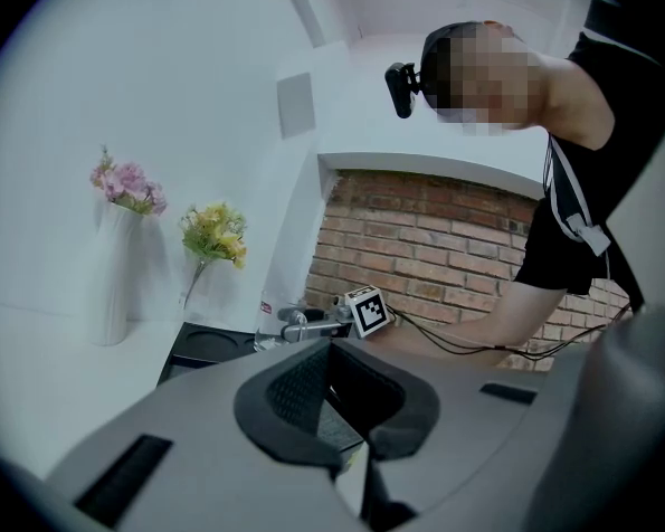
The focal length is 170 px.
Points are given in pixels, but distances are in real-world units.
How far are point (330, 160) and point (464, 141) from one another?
0.479m

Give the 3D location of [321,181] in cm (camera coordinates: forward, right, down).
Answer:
(61.3, -4.3, -33.0)

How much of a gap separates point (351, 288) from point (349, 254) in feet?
0.403

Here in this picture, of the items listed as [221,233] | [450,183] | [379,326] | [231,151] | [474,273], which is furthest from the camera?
[450,183]

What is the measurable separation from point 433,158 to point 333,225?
0.415m

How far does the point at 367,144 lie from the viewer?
1.608 ft

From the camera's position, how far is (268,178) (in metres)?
0.528

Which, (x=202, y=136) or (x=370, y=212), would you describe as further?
(x=370, y=212)

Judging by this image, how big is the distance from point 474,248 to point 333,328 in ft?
1.761

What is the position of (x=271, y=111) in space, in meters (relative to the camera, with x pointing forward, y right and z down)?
(0.453, -0.221, -0.559)

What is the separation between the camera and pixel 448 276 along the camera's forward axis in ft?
1.583

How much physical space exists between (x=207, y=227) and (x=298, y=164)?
1.168 ft

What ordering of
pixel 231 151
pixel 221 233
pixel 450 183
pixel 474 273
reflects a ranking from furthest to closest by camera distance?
1. pixel 450 183
2. pixel 474 273
3. pixel 231 151
4. pixel 221 233

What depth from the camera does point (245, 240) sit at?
1.645 feet

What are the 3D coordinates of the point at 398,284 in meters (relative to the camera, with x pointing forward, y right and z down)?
(0.527, 0.214, 0.061)

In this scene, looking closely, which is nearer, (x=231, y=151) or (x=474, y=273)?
(x=231, y=151)

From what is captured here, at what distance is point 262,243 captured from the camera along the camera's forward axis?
478 millimetres

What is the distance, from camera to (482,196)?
479 millimetres

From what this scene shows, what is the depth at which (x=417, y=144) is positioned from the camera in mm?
438

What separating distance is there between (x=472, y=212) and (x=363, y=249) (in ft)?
1.379

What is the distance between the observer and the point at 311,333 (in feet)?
0.848

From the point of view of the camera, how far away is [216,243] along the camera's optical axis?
315mm

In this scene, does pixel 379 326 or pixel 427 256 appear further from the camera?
pixel 427 256
